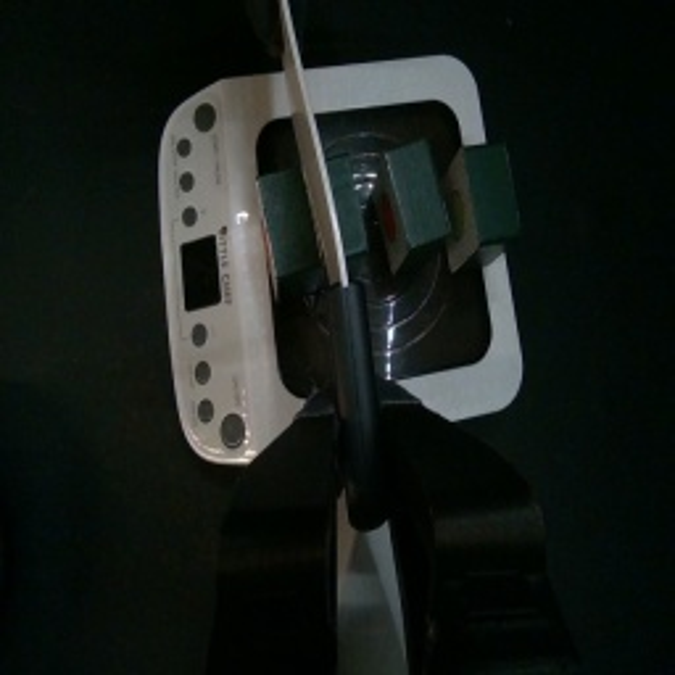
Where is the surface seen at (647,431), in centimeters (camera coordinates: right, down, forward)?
(17.9, 4.0, 23.7)

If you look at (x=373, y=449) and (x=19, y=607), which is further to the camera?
(x=19, y=607)

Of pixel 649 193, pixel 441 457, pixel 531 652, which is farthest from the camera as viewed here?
pixel 649 193

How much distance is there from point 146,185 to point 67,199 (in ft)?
0.141

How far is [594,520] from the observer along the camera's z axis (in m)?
0.227

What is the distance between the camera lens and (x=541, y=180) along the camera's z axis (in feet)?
0.828

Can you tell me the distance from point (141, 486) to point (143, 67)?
179 millimetres

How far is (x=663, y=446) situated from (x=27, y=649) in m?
0.346

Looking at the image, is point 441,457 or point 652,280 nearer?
point 441,457

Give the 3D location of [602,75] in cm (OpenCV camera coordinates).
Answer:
(17.4, -12.9, 26.8)

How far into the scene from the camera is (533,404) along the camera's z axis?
0.232m

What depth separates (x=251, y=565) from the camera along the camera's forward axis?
6.9 cm

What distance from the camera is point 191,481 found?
0.214 metres

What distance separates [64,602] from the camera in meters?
0.202

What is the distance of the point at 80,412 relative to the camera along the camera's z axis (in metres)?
0.214

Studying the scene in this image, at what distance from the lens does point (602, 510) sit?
22.8cm

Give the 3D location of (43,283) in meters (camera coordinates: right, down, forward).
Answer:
(-0.158, -0.022, 0.220)

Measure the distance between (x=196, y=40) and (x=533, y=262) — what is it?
224 mm

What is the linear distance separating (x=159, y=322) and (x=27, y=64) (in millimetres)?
139

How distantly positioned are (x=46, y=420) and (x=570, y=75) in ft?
1.134

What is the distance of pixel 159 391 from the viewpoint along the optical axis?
218 mm

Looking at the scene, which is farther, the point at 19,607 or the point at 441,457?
the point at 19,607

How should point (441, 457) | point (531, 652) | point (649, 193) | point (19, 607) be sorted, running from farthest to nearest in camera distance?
point (649, 193), point (19, 607), point (441, 457), point (531, 652)
